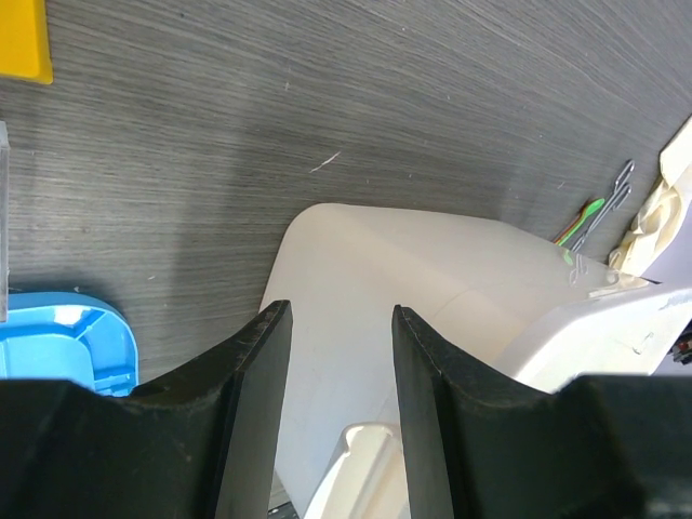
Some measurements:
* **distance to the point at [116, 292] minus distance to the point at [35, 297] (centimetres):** 3.3
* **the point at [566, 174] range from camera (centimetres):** 48.6
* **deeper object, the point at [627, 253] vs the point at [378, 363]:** point at [627, 253]
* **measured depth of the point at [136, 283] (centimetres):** 23.8
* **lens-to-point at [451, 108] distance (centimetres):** 32.2
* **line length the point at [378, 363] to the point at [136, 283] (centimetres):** 14.3
